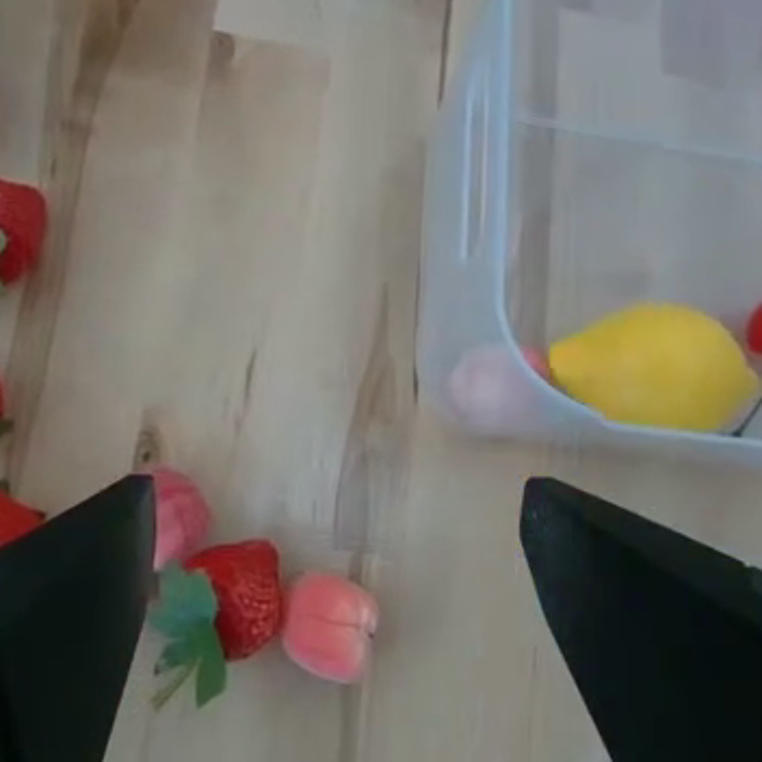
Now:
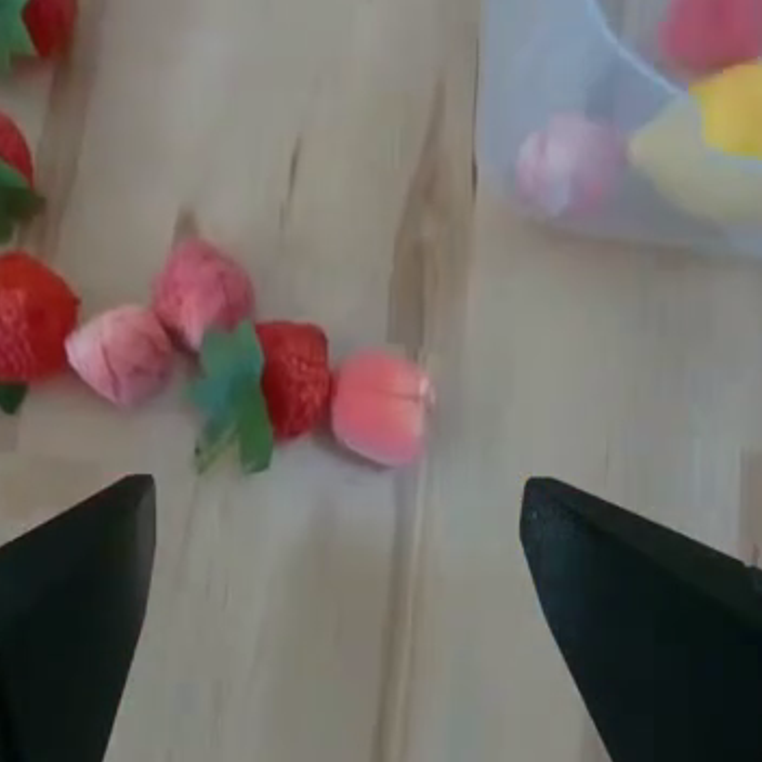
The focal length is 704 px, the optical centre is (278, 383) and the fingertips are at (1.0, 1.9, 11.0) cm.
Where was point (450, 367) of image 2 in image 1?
[394, 574]
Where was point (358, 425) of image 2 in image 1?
[306, 647]
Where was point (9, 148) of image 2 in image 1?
out of view
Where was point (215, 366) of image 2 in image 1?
[172, 603]
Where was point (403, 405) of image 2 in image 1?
[347, 632]
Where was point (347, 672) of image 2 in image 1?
out of view
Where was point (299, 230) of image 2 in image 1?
[252, 442]
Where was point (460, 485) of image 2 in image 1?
[400, 695]
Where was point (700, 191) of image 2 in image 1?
[613, 403]
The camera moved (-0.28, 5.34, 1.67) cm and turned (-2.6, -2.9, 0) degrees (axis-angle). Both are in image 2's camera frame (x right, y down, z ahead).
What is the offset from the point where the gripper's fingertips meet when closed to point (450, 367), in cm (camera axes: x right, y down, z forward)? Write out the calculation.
In image 1: (394, 574)
Lens distortion: small
Without the rotation = (394, 574) rotated by (2.6, 2.9, 0) degrees = (429, 542)
Parallax in y = 542 - 367 = 175 px
Pixels from centre = 542 - 383 = 159 px
Depth = (focal length * move down - pixels from centre * move ahead) / parallax = (704 * 5.34 - 159 * 1.67) / 175 = (3759.36 - 265.53) / 175 = 3493.83 / 175 = 20.0 cm
Right of the camera = (x - centre x) * depth / focal length = (450 - 278) * 20.0 / 704 = 4.9 cm
Down from the camera = (y - centre y) * depth / focal length = (367 - 383) * 20.0 / 704 = -0.5 cm
Offset = (right, down, depth) - fingertips = (4.9, -0.5, 20.0) - (1.0, 1.9, 11.0) = (3.9, -2.4, 9.0) cm
Between the fingers? no
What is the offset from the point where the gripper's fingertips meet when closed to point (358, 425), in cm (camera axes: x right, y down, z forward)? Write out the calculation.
In image 1: (306, 647)
Lens distortion: small
Without the rotation = (306, 647) rotated by (2.6, 2.9, 0) degrees = (341, 612)
Parallax in y = 612 - 425 = 187 px
Pixels from centre = 612 - 383 = 229 px
Depth = (focal length * move down - pixels from centre * move ahead) / parallax = (704 * 5.34 - 229 * 1.67) / 187 = (3759.36 - 382.43) / 187 = 3376.93 / 187 = 18.1 cm
Right of the camera = (x - centre x) * depth / focal length = (358 - 278) * 18.1 / 704 = 2.1 cm
Down from the camera = (y - centre y) * depth / focal length = (425 - 383) * 18.1 / 704 = 1.1 cm
Offset = (right, down, depth) - fingertips = (2.1, 1.1, 18.1) - (1.0, 1.9, 11.0) = (1.1, -0.8, 7.1) cm
Between the fingers? no
